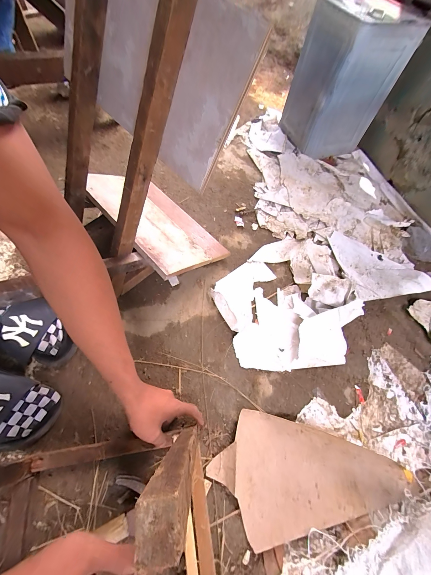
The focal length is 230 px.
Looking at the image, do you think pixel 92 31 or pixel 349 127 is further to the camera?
pixel 349 127

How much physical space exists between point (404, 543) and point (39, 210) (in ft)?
2.272

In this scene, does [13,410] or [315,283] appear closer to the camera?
[13,410]

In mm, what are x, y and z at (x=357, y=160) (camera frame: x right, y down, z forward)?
(535, -477, 881)

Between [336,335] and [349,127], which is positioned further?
[349,127]

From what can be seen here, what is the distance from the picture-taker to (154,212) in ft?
1.914

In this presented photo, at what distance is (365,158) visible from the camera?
2.891 feet

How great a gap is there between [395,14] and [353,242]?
0.713m

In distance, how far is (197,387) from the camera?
48.2 centimetres

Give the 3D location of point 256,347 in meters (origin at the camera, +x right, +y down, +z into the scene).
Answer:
(0.091, 0.133, 0.516)

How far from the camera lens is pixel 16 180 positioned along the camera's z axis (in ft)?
0.677

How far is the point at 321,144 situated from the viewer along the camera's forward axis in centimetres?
81.0

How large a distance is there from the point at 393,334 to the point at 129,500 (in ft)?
2.128

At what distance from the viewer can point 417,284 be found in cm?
58.9

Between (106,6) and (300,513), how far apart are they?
0.824m

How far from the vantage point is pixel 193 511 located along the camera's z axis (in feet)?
1.225

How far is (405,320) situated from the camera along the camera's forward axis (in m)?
0.584

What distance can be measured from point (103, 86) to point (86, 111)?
1.95 inches

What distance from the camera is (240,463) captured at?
421 mm

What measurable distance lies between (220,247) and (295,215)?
11.09 inches

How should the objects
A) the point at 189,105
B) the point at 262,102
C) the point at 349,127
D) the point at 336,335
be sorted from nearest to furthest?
1. the point at 189,105
2. the point at 336,335
3. the point at 349,127
4. the point at 262,102

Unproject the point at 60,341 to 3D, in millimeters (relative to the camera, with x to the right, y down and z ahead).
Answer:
(-313, 109, 470)

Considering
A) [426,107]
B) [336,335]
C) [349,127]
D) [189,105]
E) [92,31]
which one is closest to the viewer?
[189,105]
